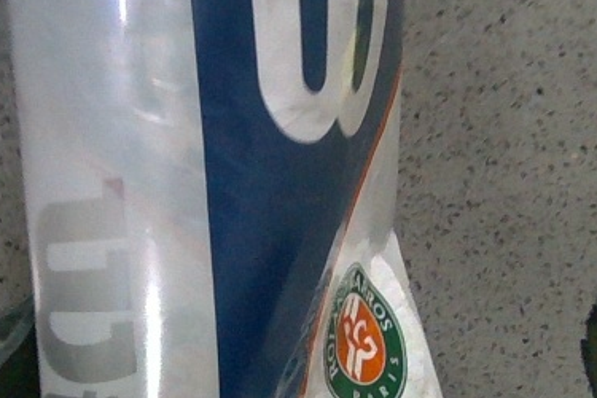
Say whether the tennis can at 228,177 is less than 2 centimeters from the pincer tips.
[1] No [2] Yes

1

